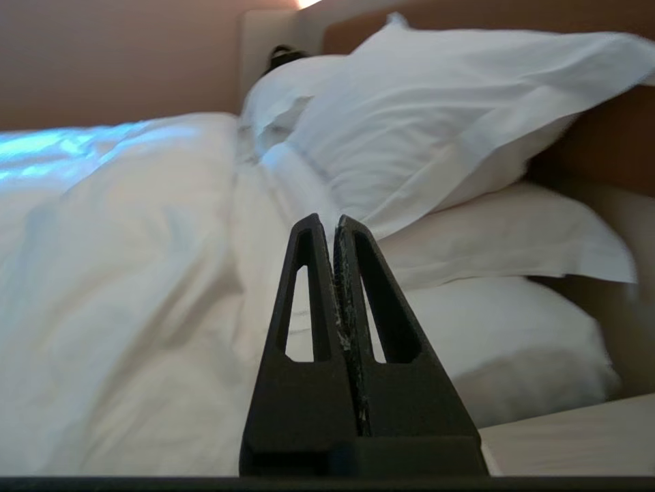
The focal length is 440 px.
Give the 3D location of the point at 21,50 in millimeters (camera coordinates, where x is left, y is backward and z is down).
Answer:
(1596, -2184, -1020)

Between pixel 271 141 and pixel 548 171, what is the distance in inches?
29.51

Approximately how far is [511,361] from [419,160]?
0.270 metres

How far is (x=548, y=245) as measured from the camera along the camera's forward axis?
0.647 metres

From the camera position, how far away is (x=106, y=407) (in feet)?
1.205

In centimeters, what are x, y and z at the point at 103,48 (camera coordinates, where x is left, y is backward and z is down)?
(121.5, -230.4, -107.1)

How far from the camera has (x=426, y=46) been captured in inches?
28.86

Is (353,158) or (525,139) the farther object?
(353,158)

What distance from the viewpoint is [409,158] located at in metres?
0.590

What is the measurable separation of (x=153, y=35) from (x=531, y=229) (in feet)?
7.890

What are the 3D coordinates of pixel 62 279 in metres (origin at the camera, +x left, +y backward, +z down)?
(0.275, -0.438, 0.035)

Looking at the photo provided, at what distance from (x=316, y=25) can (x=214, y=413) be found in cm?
223.7

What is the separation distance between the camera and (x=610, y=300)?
0.681 meters

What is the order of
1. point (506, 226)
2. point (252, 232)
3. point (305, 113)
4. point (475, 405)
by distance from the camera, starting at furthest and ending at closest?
point (305, 113) → point (252, 232) → point (506, 226) → point (475, 405)

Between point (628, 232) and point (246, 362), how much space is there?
0.565 metres

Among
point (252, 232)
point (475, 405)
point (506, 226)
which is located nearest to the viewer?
point (475, 405)

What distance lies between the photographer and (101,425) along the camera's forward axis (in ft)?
1.182

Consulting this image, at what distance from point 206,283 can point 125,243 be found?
0.120 meters

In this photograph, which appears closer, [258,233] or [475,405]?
[475,405]

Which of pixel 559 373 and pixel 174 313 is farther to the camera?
pixel 559 373

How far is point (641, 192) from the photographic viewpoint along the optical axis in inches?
24.01

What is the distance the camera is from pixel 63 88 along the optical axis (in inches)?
91.35

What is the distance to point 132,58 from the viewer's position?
2.367 metres
